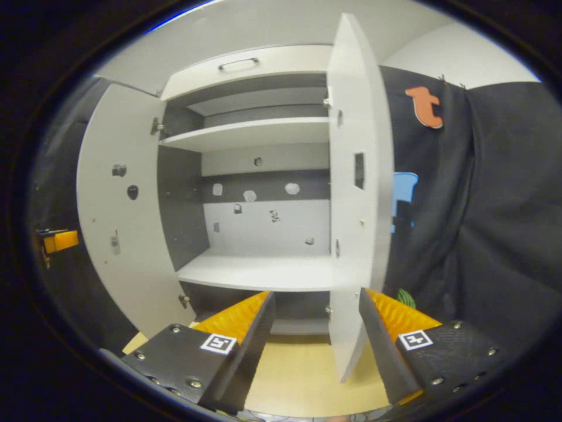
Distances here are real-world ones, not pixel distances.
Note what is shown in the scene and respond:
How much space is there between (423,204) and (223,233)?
888mm

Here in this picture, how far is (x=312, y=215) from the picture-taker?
0.684m

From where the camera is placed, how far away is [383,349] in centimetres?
6.0

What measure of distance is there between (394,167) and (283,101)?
539 mm

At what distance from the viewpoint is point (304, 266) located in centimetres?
56.2

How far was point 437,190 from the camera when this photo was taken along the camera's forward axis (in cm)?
61.6

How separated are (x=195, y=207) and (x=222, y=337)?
642 millimetres

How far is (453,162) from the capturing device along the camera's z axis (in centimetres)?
54.3

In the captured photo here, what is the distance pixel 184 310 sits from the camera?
0.458 meters

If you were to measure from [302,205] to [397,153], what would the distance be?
0.480m

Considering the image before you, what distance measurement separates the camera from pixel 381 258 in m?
0.142

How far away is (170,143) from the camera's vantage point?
0.421 m

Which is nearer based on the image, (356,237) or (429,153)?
(356,237)

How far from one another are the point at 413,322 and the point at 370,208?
4.38 inches

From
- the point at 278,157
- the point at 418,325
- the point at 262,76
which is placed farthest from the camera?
the point at 278,157

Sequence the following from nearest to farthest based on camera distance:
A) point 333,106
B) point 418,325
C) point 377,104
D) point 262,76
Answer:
point 418,325 < point 377,104 < point 333,106 < point 262,76

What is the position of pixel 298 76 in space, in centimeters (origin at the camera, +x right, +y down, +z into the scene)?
(2.3, -37.5, 34.8)

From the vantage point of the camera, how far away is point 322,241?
0.703 m

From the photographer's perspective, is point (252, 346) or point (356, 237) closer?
point (252, 346)

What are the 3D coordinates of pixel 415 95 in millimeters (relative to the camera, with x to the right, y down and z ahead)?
(579, -624, 537)

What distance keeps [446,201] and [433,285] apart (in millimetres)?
635

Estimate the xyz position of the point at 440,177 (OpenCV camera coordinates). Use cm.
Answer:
(69.9, -18.2, 59.8)

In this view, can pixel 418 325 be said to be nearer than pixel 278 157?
Yes
